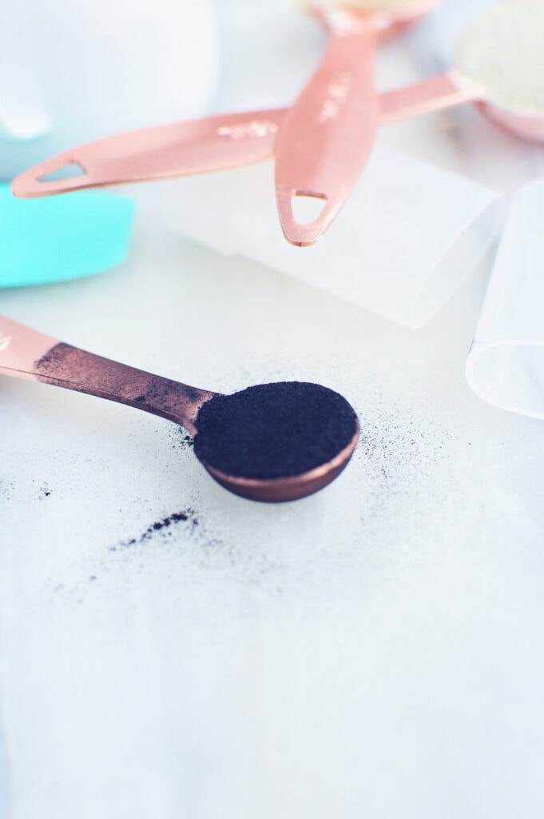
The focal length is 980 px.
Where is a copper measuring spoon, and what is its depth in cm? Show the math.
Pixel: (192, 145)
Edges: (11, 185), (463, 93)
Apparent size = √((463 − 11)² + (185 − 93)²) = 461 px
Physical size ≈ 9.5 cm
Depth = focal length × physical size ÷ apparent size = 980 × 9.5 ÷ 461 = 20.2 cm
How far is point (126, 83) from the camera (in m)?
0.212
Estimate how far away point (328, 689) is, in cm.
15.6
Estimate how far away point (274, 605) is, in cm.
16.3
